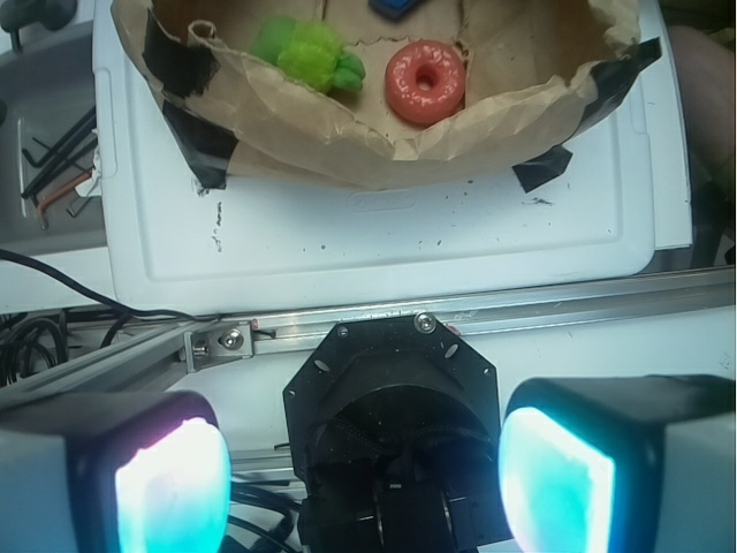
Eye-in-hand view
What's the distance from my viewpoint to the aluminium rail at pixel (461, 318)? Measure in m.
0.274 meters.
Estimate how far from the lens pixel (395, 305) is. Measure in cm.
27.4 centimeters.
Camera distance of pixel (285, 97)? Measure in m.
0.146 meters.
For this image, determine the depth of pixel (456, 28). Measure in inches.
9.9 inches.
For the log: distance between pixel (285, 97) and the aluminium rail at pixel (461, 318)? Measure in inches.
7.6 inches.
